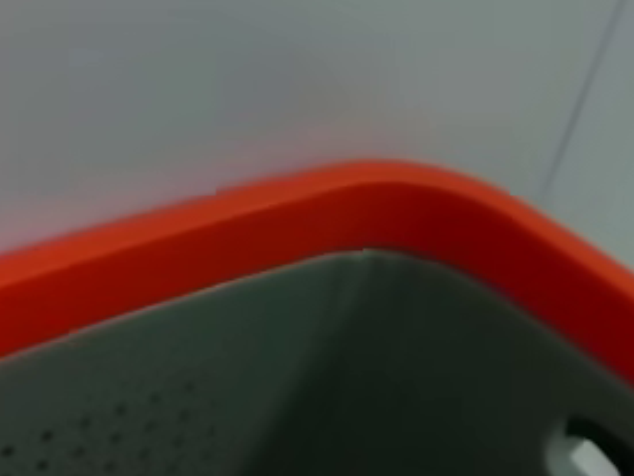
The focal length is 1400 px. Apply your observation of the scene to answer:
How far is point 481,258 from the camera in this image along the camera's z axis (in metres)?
0.354

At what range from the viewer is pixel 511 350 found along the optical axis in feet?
1.175

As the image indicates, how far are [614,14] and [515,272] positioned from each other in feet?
0.324

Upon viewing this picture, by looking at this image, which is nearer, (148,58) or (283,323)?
(148,58)

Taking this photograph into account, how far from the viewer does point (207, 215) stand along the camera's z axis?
0.323 meters

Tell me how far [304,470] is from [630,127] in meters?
0.158

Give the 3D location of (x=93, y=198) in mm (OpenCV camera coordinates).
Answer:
(-48, -9, 304)

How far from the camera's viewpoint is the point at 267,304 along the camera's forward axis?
1.153 feet

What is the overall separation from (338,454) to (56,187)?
5.40 inches

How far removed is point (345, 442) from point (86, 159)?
13.4 centimetres

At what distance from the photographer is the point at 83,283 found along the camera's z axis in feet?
1.005

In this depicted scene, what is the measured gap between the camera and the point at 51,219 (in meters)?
0.300

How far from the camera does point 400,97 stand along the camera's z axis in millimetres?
356

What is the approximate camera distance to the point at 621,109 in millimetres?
444

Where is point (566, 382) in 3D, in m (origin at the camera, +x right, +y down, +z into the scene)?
(0.062, 0.036, 0.352)

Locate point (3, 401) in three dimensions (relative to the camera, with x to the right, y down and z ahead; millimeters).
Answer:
(-68, 36, 311)

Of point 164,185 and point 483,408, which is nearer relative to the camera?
point 164,185

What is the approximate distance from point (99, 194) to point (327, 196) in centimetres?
6.1

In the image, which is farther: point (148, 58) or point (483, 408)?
point (483, 408)

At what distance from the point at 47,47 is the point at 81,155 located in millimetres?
32

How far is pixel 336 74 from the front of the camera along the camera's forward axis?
0.332 m
